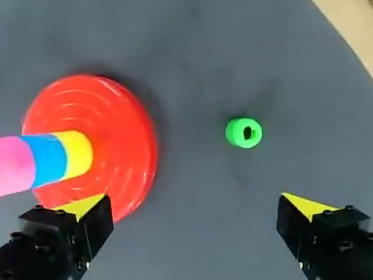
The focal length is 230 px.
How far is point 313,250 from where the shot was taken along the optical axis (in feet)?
0.253

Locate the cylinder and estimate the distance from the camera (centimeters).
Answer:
(243, 132), 19.3 centimeters

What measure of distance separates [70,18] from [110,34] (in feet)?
0.230

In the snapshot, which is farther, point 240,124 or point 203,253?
point 203,253

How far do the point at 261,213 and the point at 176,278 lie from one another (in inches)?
5.11

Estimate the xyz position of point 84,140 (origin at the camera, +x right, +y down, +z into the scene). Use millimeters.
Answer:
(-102, 3, 218)

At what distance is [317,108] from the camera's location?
0.225 meters

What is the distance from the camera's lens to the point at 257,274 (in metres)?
0.240

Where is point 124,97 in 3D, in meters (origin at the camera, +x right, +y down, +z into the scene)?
(-0.063, -0.042, 0.225)

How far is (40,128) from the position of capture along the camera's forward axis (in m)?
0.229

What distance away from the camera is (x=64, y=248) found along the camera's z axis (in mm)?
70

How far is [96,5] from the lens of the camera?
0.239 metres

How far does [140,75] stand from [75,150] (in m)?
0.104

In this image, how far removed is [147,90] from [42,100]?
0.127m

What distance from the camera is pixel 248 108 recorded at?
0.232 meters

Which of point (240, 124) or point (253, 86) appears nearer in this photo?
point (240, 124)

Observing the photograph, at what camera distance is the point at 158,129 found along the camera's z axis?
0.240 metres
